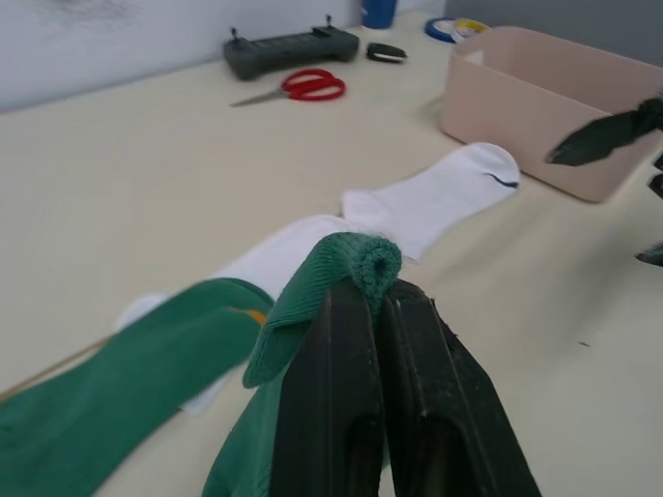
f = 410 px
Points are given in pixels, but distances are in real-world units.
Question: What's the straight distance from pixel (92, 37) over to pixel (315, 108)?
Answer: 32.2 centimeters.

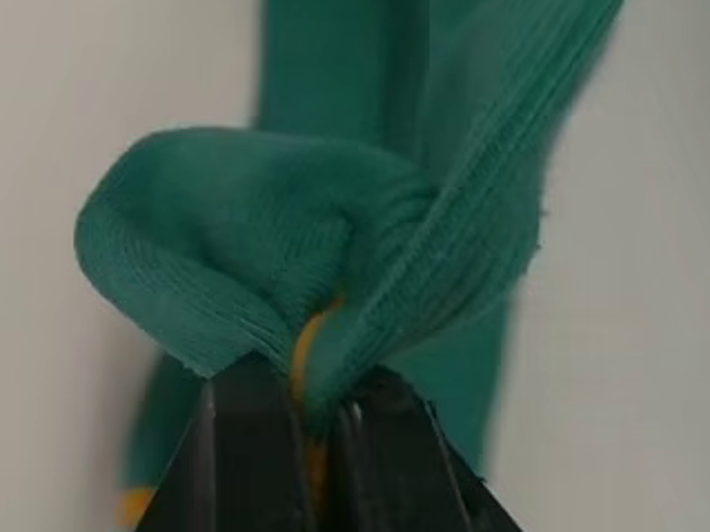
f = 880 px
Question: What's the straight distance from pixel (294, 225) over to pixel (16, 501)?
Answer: 13.7 centimeters.

